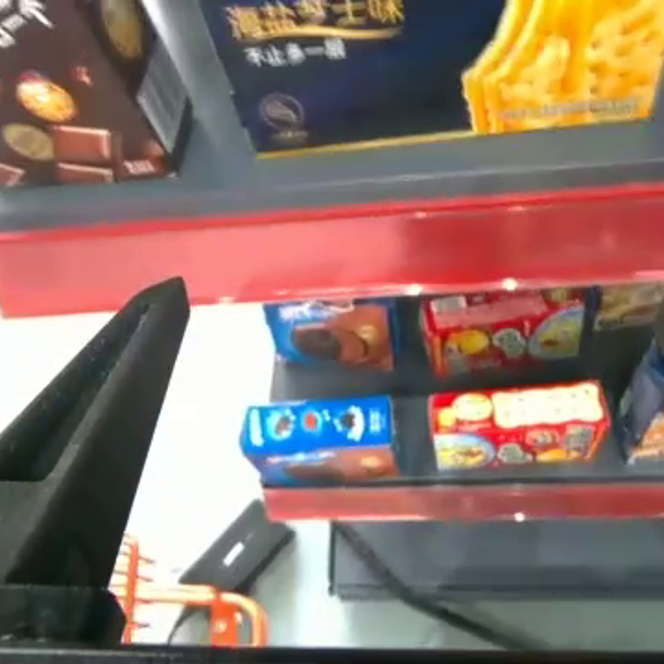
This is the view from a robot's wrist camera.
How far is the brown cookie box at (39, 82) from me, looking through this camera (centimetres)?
about 20.6 centimetres

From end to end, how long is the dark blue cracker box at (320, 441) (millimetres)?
about 130 millimetres

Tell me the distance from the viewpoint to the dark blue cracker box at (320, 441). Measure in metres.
about 0.511 metres

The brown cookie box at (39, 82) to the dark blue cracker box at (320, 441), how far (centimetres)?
about 35.8 centimetres

